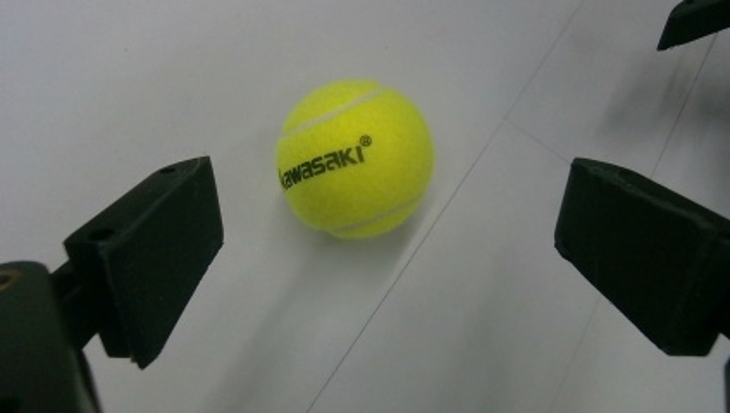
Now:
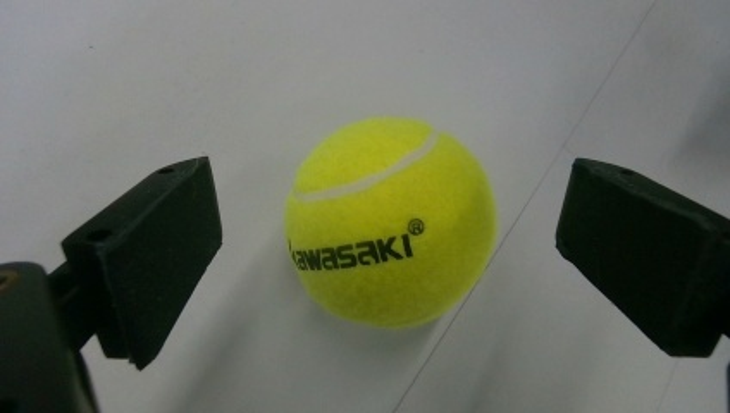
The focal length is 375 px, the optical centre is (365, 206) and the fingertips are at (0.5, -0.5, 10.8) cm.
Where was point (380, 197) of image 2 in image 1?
[340, 122]
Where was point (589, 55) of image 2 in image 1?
[525, 49]
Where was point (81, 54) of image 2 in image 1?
[117, 55]
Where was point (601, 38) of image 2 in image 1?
[534, 36]
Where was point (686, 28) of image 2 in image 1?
[604, 27]
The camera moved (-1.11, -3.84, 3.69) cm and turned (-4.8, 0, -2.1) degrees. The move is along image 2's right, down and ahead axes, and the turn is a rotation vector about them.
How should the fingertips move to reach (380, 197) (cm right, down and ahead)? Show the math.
In image 1: (340, 122)
Lens distortion: small
Corrected for the turn = (340, 122) rotated by (4.8, 0, 2.1) degrees = (343, 87)
Disparity in y = 87 - 197 = -110 px
Pixels from centre = 87 - 206 = -119 px
Depth = (focal length · move down - pixels from centre · move ahead) / disparity = (375 · (-3.84) - (-119) · 3.69) / (-110) = (-1440 - (-439.11)) / (-110) = -1000.89 / (-110) = 9.1 cm
Right of the camera = (x - centre x) · depth / focal length = (380 - 365) · 9.1 / 375 = 0.4 cm
Down from the camera = (y - centre y) · depth / focal length = (197 - 206) · 9.1 / 375 = -0.2 cm
Offset = (right, down, depth) - fingertips = (0.4, -0.2, 9.1) - (0.5, -0.5, 10.8) = (-0.1, 0.3, -1.7) cm
If I closed now, would that point be between the fingertips? yes
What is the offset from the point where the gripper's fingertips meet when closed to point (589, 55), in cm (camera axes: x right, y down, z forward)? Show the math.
In image 1: (525, 49)
Lens distortion: small
Corrected for the turn = (525, 49) rotated by (4.8, 0, 2.1) degrees = (538, 17)
Disparity in x = 538 - 589 = -51 px
Pixels from centre = 538 - 365 = 173 px
Depth = (focal length · move right - pixels from centre · move ahead) / disparity = (375 · (-1.11) - 173 · 3.69) / (-51) = (-416.25 - 638.37) / (-51) = -1054.62 / (-51) = 20.7 cm
Right of the camera ≈ 12.6 cm
Down from the camera ≈ -8.4 cm
Offset = (right, down, depth) - fingertips = (12.6, -8.4, 20.7) - (0.5, -0.5, 10.8) = (12.1, -7.9, 9.9) cm
If I closed now, would that point be between the fingertips? no
